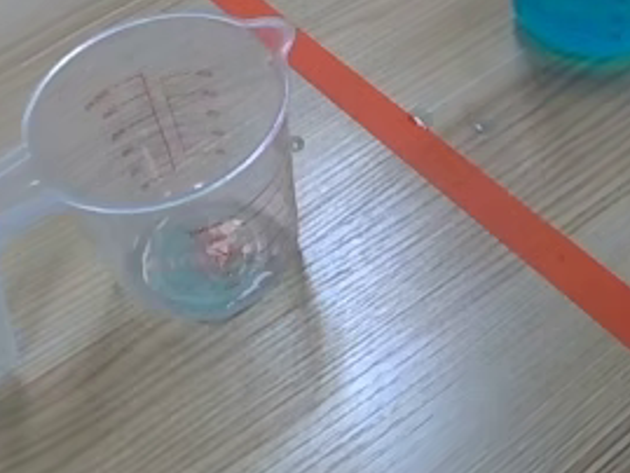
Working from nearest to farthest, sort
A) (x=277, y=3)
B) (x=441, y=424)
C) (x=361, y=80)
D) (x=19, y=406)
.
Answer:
(x=441, y=424), (x=19, y=406), (x=361, y=80), (x=277, y=3)

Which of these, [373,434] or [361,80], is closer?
[373,434]

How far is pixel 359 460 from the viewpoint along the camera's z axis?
12.42 inches

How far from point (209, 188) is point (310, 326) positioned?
0.291 ft

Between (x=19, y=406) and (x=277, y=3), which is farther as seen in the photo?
(x=277, y=3)

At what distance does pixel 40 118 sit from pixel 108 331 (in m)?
0.09

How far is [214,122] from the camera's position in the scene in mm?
365

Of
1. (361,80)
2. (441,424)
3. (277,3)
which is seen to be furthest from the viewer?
(277,3)

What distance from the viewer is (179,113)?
1.185 ft

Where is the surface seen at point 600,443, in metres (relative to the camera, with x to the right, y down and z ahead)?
(0.094, 0.069, 0.310)

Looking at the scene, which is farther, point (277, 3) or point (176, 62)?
point (277, 3)

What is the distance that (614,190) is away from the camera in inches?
14.79

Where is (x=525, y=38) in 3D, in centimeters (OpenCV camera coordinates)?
(9.8, -9.3, 43.8)

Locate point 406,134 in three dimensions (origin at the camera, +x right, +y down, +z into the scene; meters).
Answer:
(0.039, -0.045, 0.407)

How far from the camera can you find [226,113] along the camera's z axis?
1.174ft

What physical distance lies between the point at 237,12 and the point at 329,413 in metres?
0.24

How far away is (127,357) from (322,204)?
4.04 inches

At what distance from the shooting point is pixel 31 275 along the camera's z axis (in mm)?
382

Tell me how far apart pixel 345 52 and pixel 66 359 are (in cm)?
20.0

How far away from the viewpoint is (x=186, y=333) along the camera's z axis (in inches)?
13.97

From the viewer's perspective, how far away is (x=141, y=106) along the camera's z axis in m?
0.36

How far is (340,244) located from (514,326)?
0.08 meters

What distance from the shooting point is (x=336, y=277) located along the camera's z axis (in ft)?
1.20
